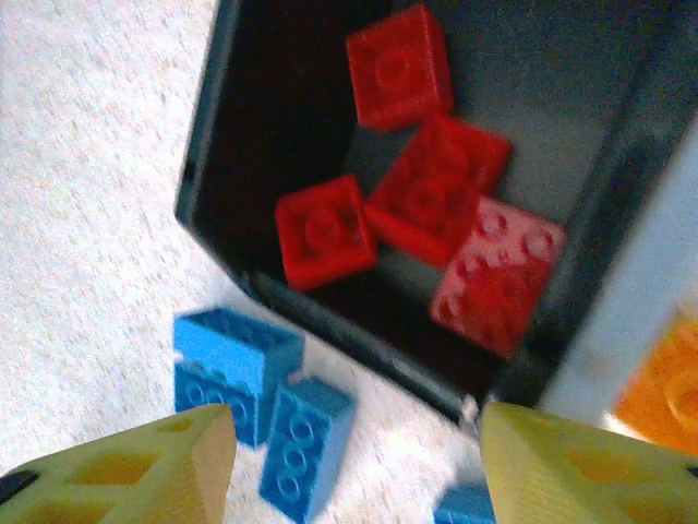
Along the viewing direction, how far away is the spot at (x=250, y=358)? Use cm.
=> 20 cm
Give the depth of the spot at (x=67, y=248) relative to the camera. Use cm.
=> 33 cm
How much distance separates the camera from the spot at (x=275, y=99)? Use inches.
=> 6 in
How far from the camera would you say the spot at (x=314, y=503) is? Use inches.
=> 8 in
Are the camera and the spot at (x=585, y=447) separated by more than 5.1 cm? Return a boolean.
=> true
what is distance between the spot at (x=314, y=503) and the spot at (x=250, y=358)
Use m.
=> 0.08 m
